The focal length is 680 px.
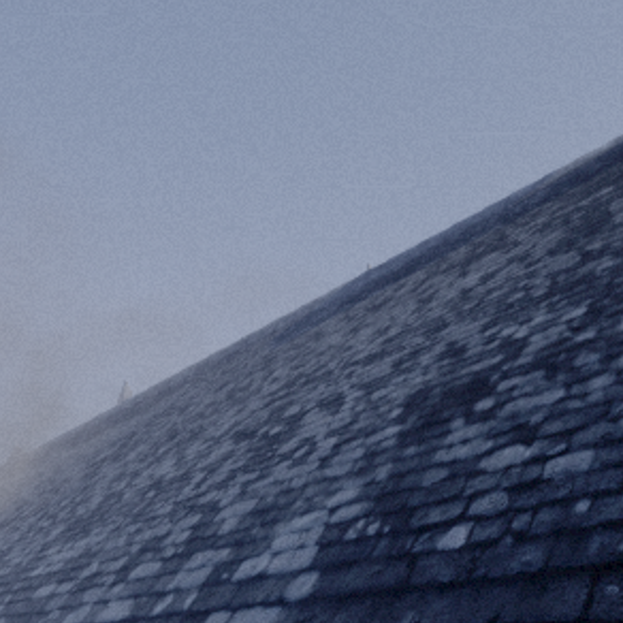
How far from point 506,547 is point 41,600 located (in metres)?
6.98

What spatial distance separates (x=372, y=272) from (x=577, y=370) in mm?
8596

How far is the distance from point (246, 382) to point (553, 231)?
19.4ft

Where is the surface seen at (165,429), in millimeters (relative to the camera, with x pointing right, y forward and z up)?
(-2636, 12916, -2274)

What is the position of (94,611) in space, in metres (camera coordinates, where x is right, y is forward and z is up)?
(-2.23, 6.98, -3.13)

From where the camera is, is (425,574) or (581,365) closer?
(425,574)

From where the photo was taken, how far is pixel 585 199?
27.5 feet

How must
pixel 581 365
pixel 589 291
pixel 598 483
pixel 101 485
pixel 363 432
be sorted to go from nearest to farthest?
pixel 598 483 < pixel 581 365 < pixel 589 291 < pixel 363 432 < pixel 101 485

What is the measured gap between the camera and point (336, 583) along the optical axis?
14.6ft

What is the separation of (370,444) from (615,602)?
347cm

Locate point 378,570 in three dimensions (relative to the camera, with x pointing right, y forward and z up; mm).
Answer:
(442, 4256, -1712)

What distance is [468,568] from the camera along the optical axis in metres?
3.67

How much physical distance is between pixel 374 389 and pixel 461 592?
3891mm

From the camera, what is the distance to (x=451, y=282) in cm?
900

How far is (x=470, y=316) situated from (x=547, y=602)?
4589 millimetres

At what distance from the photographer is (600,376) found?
458 centimetres

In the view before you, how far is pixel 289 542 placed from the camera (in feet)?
17.9

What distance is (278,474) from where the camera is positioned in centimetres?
699

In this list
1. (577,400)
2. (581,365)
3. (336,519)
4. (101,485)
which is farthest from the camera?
(101,485)

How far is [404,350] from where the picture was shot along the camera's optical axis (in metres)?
7.83

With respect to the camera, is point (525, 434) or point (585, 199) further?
point (585, 199)

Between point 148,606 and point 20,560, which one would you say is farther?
point 20,560

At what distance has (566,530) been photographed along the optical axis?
11.2ft
